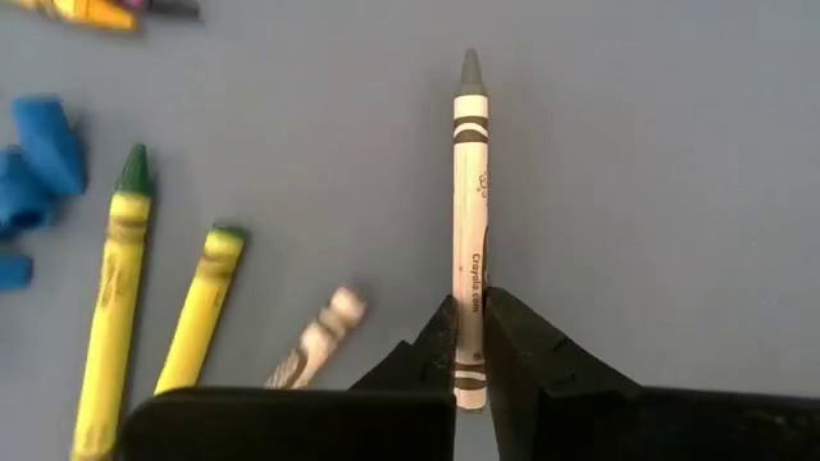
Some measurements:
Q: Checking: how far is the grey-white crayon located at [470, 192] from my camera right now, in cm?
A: 10 cm
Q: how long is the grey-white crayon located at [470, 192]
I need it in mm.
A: 90 mm
